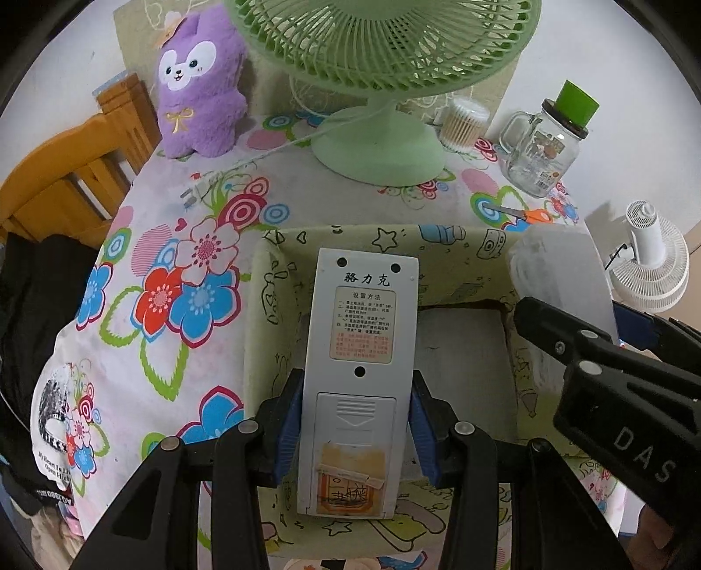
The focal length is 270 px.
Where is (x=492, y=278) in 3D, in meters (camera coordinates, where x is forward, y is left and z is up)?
(0.171, -0.098, 0.019)

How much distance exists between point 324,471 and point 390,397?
4.1 centimetres

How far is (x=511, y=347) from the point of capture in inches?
7.84

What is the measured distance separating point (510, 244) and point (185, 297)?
0.846 ft

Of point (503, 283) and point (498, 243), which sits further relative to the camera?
point (503, 283)

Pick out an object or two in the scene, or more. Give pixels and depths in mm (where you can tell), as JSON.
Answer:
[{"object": "grey remote", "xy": [357, 377], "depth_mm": 103}, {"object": "purple plush toy", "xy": [200, 83]}, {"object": "wooden chair", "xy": [66, 176]}]

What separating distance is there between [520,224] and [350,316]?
295 mm

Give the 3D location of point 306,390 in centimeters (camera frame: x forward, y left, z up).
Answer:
(10.1, 1.9, -3.3)

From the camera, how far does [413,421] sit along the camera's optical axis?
97mm

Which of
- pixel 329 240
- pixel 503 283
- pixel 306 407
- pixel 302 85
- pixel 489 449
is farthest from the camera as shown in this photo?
pixel 302 85

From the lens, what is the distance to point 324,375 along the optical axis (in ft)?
0.34

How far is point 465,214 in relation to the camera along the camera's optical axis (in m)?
0.27

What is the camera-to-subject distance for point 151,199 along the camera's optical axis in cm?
25.0

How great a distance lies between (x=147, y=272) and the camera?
214 mm

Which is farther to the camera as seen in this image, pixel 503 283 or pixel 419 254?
pixel 503 283

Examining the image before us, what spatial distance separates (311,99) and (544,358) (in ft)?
1.40

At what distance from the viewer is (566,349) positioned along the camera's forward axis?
0.245 ft

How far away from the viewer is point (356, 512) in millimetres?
93
